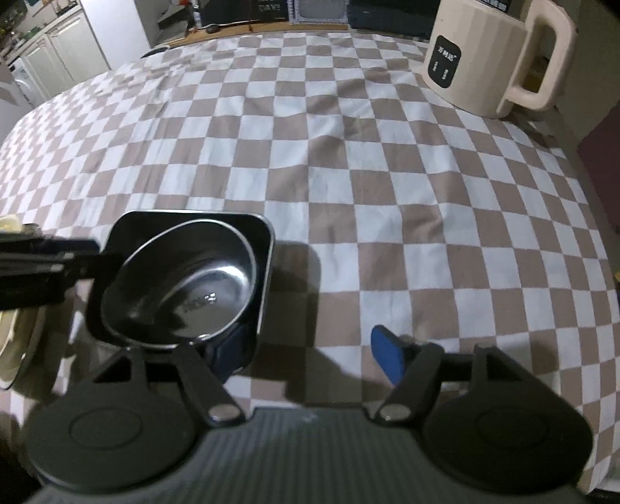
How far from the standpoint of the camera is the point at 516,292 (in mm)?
206

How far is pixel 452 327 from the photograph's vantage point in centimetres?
19.7

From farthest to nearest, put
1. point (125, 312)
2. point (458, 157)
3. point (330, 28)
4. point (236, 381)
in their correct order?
point (330, 28)
point (458, 157)
point (236, 381)
point (125, 312)

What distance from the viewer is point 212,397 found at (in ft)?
0.198

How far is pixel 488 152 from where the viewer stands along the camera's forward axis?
27.0cm

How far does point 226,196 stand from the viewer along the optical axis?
0.249 metres

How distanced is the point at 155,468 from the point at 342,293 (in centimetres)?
18.3

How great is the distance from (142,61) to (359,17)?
136.0 cm

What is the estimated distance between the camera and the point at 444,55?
26.1cm

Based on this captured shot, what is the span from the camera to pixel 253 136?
279 mm

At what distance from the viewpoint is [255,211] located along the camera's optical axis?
0.241m

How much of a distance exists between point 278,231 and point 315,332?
3.40 inches

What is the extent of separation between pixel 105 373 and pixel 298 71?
0.398m

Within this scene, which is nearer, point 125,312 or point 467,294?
point 125,312

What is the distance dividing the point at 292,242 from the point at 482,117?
307 millimetres

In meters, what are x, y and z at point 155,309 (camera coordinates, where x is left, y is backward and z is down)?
(0.101, -0.168, 0.030)

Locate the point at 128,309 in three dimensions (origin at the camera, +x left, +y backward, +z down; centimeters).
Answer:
(11.6, -15.5, 3.0)

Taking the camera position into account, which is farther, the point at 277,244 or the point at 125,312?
the point at 277,244

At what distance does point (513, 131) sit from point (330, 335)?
35.8 centimetres

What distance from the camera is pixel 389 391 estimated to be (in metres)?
0.182

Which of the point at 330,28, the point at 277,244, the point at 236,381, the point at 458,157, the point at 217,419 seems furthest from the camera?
the point at 330,28

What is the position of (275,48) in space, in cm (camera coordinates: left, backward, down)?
(5.5, -36.2, -33.9)

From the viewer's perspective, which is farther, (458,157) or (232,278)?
(458,157)
